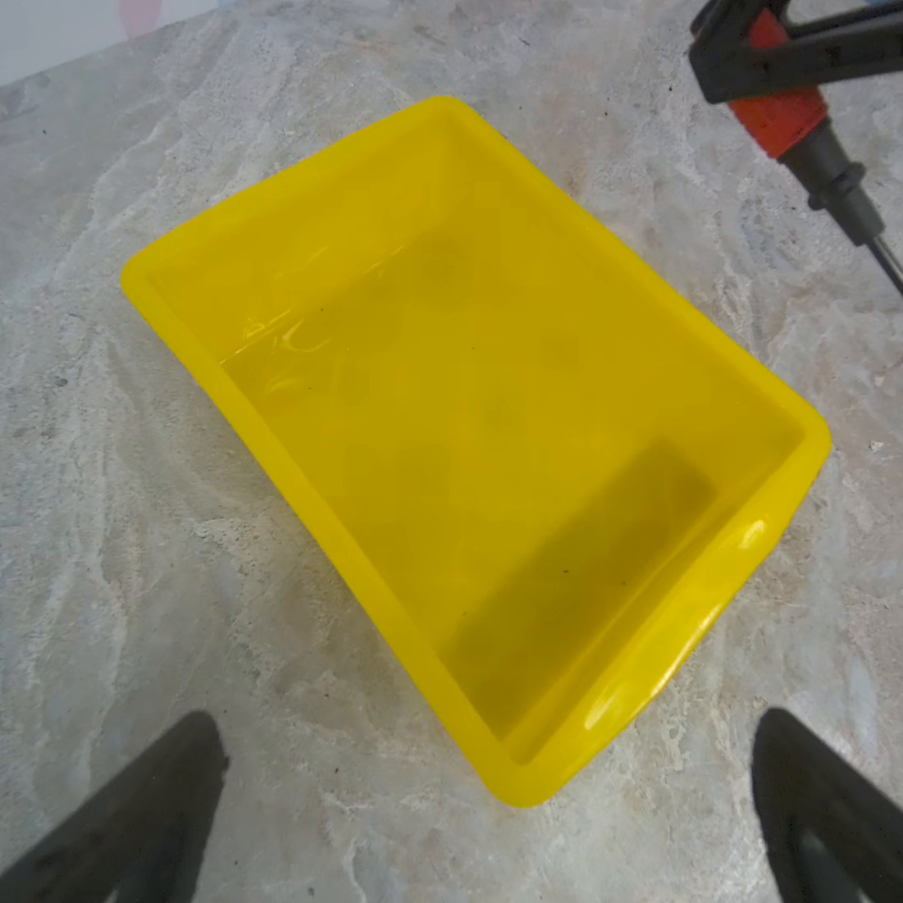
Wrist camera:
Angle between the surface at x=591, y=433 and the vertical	88 degrees
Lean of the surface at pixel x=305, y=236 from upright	1 degree
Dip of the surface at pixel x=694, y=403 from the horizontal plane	89 degrees
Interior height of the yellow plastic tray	3 inches
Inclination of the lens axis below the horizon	67 degrees
